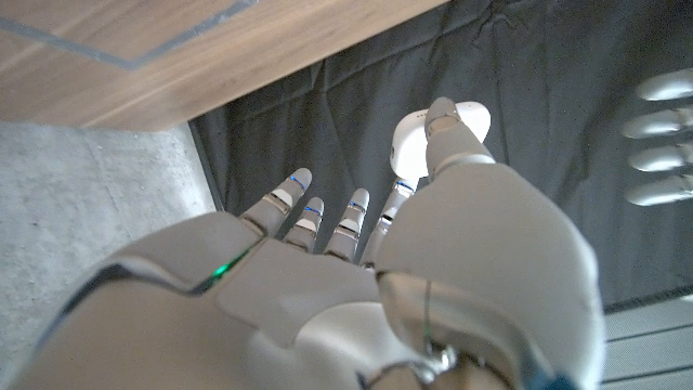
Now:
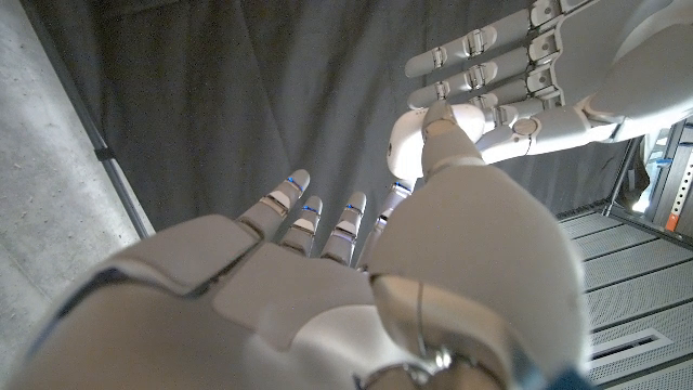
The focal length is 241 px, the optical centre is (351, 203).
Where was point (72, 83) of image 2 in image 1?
[210, 170]
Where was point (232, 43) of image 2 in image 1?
[319, 125]
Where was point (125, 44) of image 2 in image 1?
[245, 139]
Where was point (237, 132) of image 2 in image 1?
[321, 196]
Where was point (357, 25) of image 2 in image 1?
[427, 92]
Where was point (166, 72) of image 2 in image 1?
[270, 154]
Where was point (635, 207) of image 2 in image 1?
out of view
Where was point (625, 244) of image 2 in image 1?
out of view
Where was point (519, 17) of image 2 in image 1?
moved
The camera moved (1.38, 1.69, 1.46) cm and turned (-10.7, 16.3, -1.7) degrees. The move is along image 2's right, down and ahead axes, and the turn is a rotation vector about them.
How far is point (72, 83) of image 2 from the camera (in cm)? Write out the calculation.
Match in image 1: (210, 170)
Lens distortion: small, but non-square pixels can throw off triangulation
Estimated depth ≈ 49.8 cm
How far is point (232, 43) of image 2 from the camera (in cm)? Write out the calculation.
Match in image 1: (319, 125)
Lens distortion: small, but non-square pixels can throw off triangulation
Estimated depth ≈ 50.4 cm
